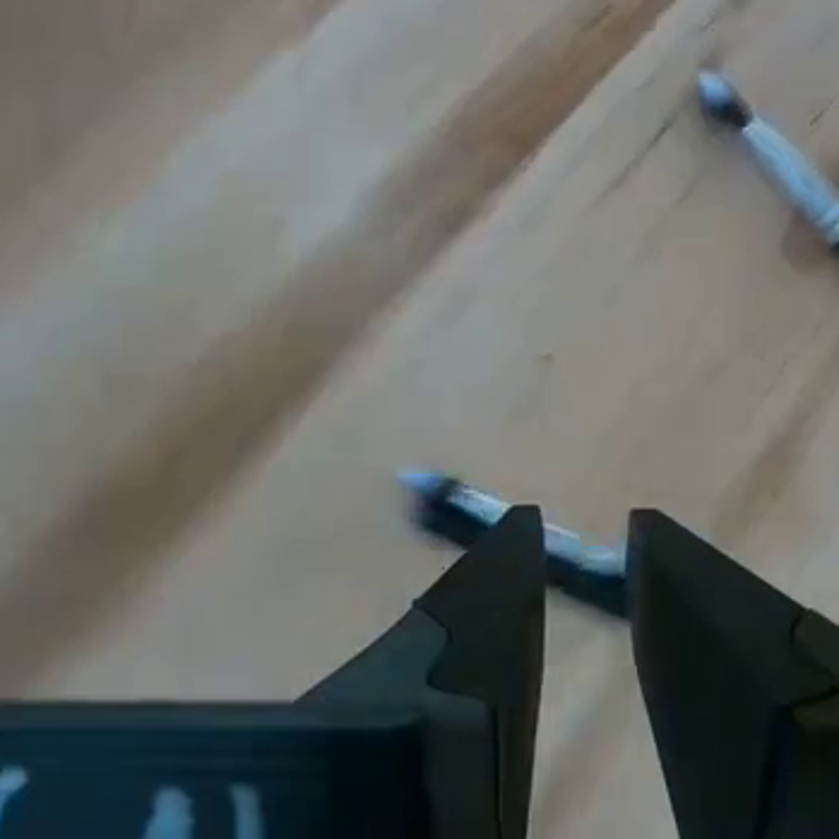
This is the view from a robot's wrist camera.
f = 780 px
The silver-ferruled brush at <462, 508> is located 1.8 inches from the end effector's fingertips.
